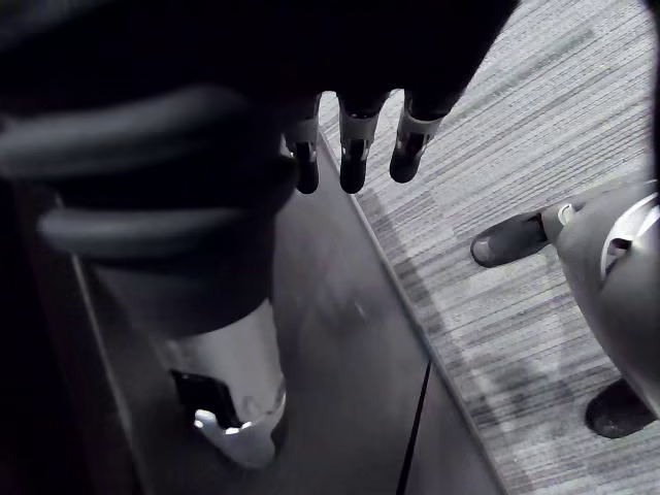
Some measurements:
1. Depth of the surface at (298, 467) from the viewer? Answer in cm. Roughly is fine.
12
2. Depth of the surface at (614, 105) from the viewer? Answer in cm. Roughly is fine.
52
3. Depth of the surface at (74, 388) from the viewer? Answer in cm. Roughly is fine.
7
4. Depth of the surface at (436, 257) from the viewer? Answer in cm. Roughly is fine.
63
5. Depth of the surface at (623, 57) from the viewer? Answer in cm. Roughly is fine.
52
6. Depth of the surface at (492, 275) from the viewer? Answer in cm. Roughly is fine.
58
